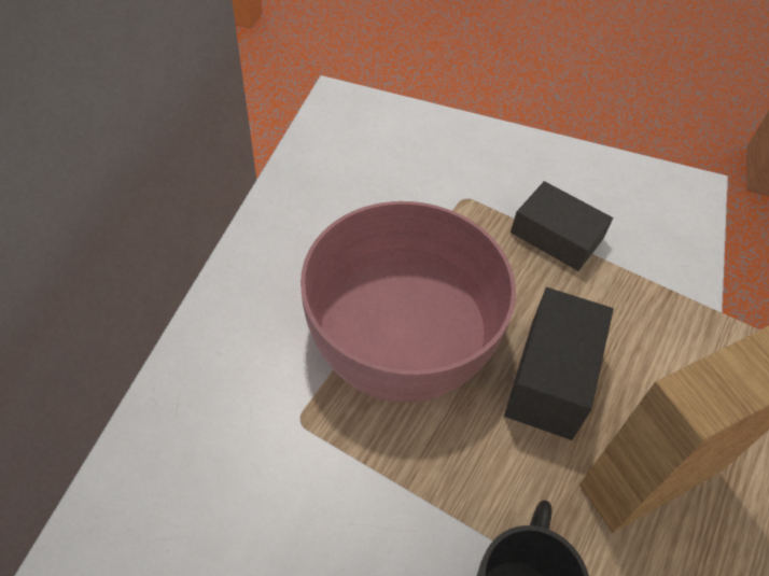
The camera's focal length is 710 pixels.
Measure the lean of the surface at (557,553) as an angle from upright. 3°.
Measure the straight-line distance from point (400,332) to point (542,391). 16.7cm.
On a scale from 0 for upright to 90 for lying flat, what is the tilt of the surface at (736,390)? 90°.
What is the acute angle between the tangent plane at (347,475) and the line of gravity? 90°.
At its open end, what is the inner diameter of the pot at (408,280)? 19.4cm.
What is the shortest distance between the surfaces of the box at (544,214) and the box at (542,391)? 8.7cm.
